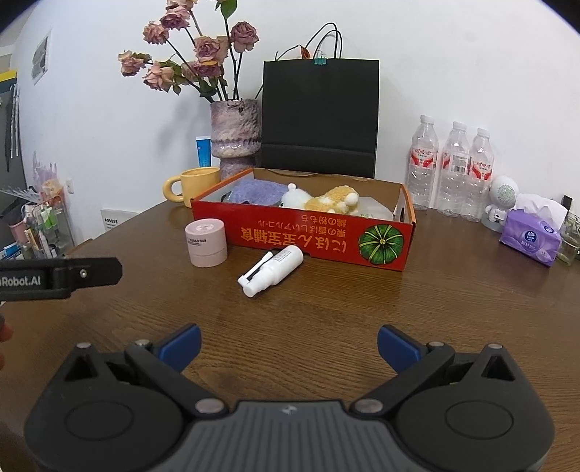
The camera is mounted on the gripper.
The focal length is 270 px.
Tell me how far into the scene pixel (222, 117) sits, measured from the camera. In mm, please. A rough figure will do. ~605 mm.
Give me the direct distance from pixel (309, 290) to pixel (315, 89). In mm, please. A rough figure will do. ~424 mm.
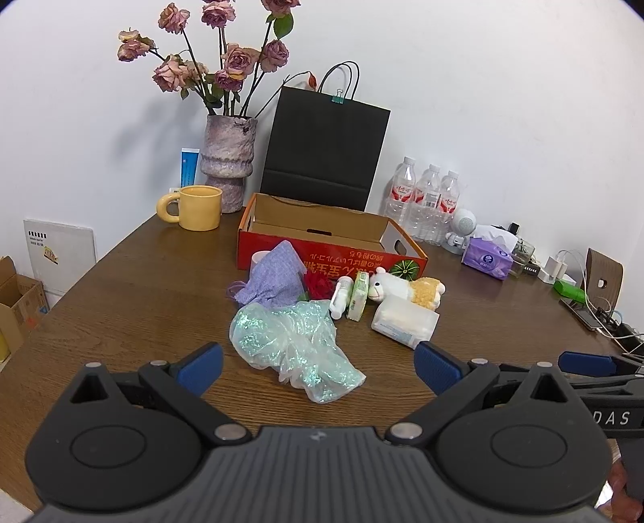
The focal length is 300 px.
Tell me how far into the scene pixel (282, 26) sits, measured from the camera. In mm, please. A rough figure will do. ~412 mm.
Give me the direct distance from pixel (215, 246) to pixel (166, 81). In mm, please. A rough figure will do. ~346 mm.
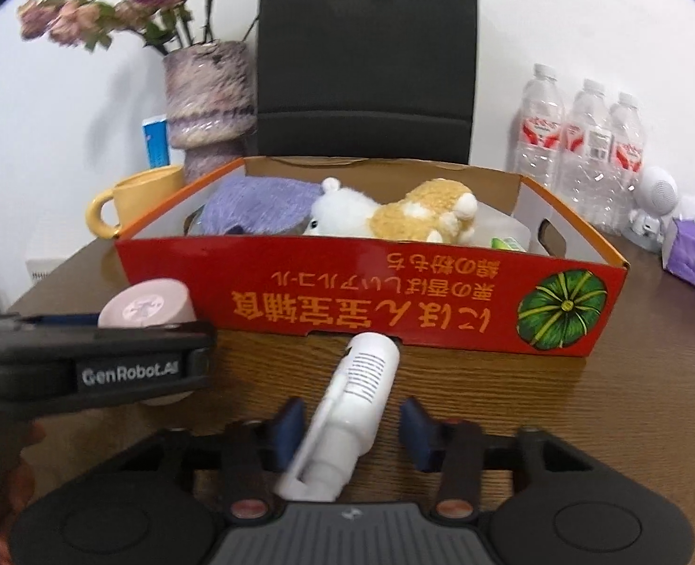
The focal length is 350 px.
Tell me how far into the scene pixel (469, 130) sits, measured from the camera. In mm, please. A rough figure will do. ~355 mm.
Give me the direct distance from pixel (558, 424) to pixel (240, 204). In mm, please. A rough figure will do. ~258 mm.
